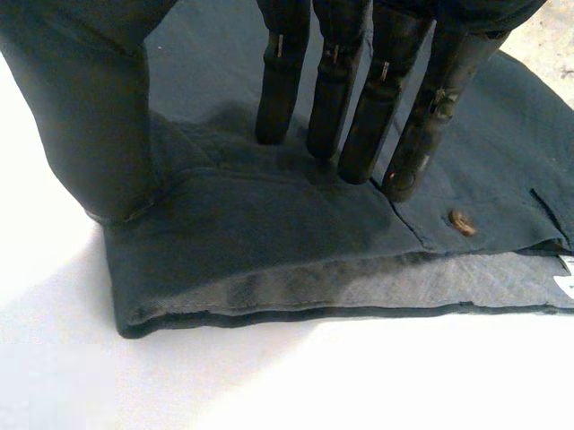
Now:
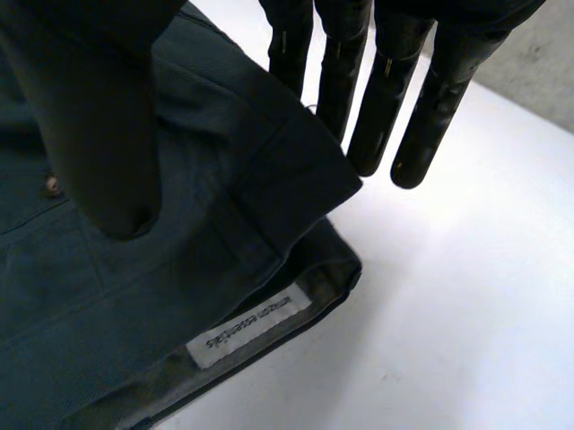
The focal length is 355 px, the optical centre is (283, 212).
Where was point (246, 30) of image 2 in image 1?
out of view
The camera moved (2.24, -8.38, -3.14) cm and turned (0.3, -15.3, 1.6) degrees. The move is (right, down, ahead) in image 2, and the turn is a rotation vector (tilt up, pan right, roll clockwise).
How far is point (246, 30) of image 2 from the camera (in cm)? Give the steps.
In image 1: out of view, so can't triangulate
Depth by eye ~ 50.4 cm
